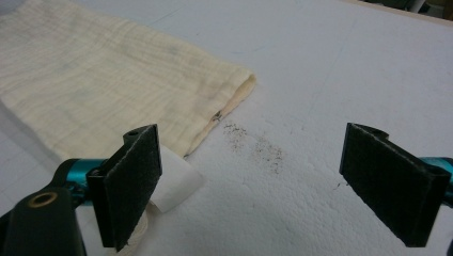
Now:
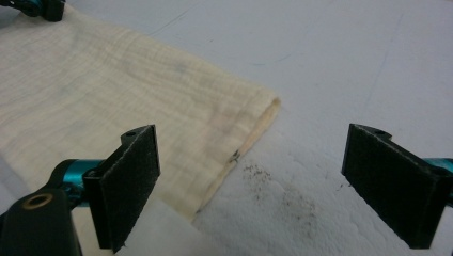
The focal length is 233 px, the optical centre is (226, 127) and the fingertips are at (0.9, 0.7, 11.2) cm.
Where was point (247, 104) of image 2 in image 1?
[229, 78]
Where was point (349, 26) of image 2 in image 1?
[314, 26]
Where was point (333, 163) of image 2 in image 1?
[296, 123]
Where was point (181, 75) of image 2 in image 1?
[173, 56]
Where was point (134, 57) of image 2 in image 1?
[131, 41]
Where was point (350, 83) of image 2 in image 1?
[312, 68]
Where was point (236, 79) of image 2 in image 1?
[220, 60]
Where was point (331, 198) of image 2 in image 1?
[294, 147]
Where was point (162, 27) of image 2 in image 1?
[156, 21]
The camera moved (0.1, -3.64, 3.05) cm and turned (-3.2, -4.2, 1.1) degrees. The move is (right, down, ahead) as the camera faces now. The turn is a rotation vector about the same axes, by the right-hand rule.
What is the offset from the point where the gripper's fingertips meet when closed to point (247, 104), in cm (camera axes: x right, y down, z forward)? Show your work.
Match in image 1: (229, 78)
Lens distortion: small
With the camera's turn undone = (229, 78) rotated by (3.2, 4.2, -1.1) degrees = (245, 64)
Parallax in y = 64 - 104 = -40 px
Pixels from centre = 64 - 127 = -63 px
Depth = (focal length · move down - pixels from centre · move ahead) / parallax = (233 · (-3.64) - (-63) · 3.05) / (-40) = (-848.12 - (-192.15)) / (-40) = -655.97 / (-40) = 16.4 cm
Right of the camera = (x - centre x) · depth / focal length = (247 - 226) · 16.4 / 233 = 1.5 cm
Down from the camera = (y - centre y) · depth / focal length = (104 - 127) · 16.4 / 233 = -1.6 cm
From the fingertips = (right, down, depth) - fingertips = (1.5, -1.6, 16.4) - (0.9, 0.7, 11.2) = (0.6, -2.3, 5.2) cm
Between the fingers? no
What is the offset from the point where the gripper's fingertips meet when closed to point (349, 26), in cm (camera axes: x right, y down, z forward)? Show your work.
Match in image 1: (314, 26)
Lens distortion: small
With the camera's turn undone = (314, 26) rotated by (3.2, 4.2, -1.1) degrees = (335, 5)
Parallax in y = 5 - 26 = -21 px
Pixels from centre = 5 - 127 = -122 px
Depth = (focal length · move down - pixels from centre · move ahead) / parallax = (233 · (-3.64) - (-122) · 3.05) / (-21) = (-848.12 - (-372.1)) / (-21) = -476.02 / (-21) = 22.7 cm
Right of the camera ≈ 12.2 cm
Down from the camera ≈ -10.0 cm
From the fingertips = (right, down, depth) - fingertips = (12.2, -10.0, 22.7) - (0.9, 0.7, 11.2) = (11.3, -10.7, 11.5) cm
Between the fingers? no
